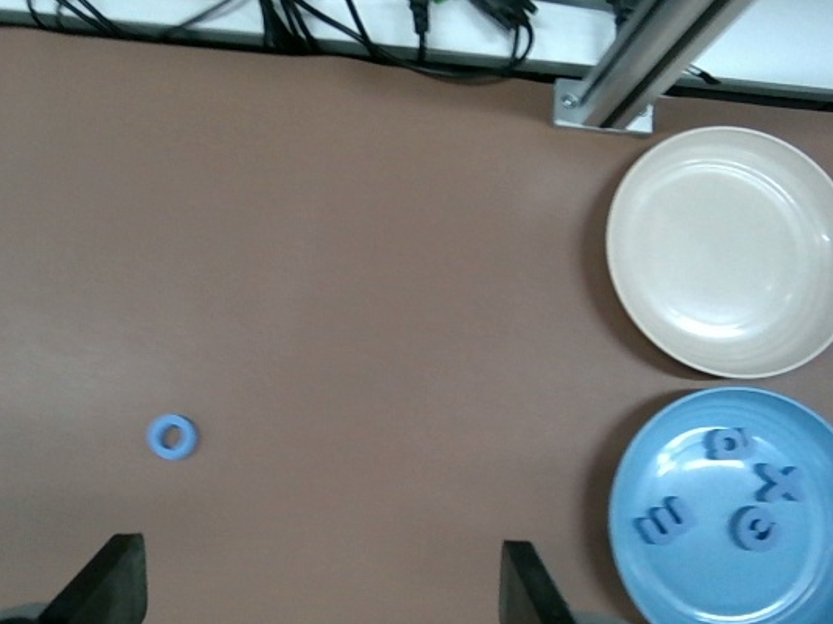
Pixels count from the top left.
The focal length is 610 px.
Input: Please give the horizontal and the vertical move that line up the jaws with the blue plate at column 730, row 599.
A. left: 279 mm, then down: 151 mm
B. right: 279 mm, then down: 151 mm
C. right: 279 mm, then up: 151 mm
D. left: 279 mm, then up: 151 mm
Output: B. right: 279 mm, then down: 151 mm
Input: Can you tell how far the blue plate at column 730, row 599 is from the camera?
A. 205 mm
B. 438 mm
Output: B. 438 mm
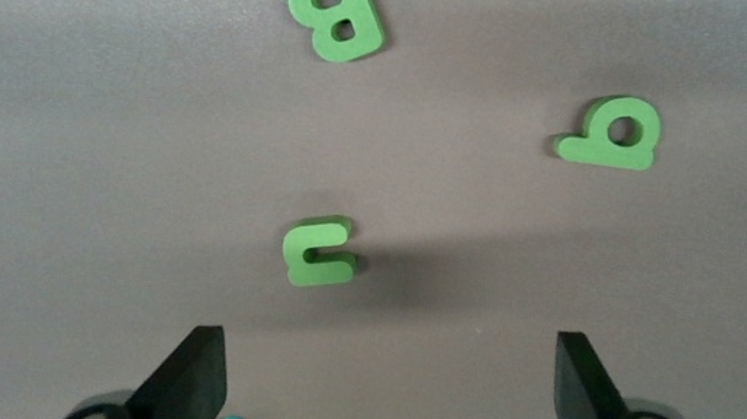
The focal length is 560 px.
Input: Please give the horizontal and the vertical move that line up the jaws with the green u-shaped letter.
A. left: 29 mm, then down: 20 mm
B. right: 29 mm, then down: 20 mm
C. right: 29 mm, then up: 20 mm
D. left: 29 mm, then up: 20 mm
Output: D. left: 29 mm, then up: 20 mm
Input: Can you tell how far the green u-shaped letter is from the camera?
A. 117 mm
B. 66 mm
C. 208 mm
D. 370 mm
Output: C. 208 mm
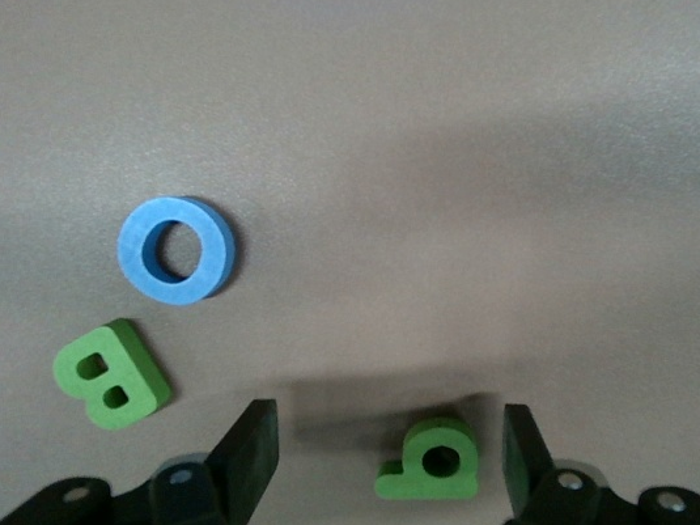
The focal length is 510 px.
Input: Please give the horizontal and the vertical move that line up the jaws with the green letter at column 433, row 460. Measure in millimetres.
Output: right: 14 mm, then down: 6 mm
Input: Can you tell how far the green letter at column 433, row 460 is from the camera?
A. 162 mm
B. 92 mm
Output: A. 162 mm
